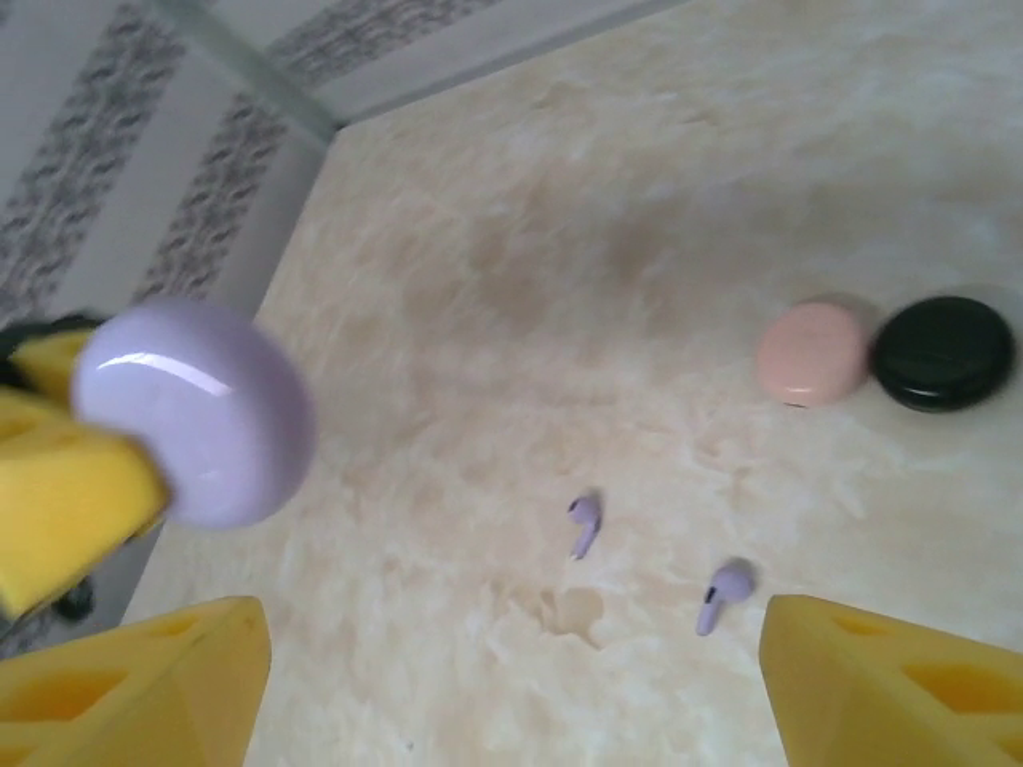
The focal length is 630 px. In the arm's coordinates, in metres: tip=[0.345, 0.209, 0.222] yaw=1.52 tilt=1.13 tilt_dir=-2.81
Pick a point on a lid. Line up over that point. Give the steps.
Lid: pixel (943, 355)
Spot straight below the gripper: (857, 707)
Gap right in the picture: about 0.068 m
Gap up in the picture: about 0.119 m
Picture right, in the arm's axes = (cos(yaw), sin(yaw)) = (cos(1.52), sin(1.52)) = (0.051, 0.999)
Picture up, in the arm's axes = (-sin(yaw), cos(yaw)) = (-0.999, 0.051)
Move = gap right * picture right + gap up * picture up = 0.068 * (0.051, 0.999) + 0.119 * (-0.999, 0.051) = (-0.115, 0.074) m
New position = tip + move = (0.345, 0.209) + (-0.115, 0.074) = (0.230, 0.283) m
Distance to move = sqrt((-0.115)^2 + 0.074^2) = 0.137 m
Lined up to begin with (within 0.02 m)? 0.137 >= 0.02, so no
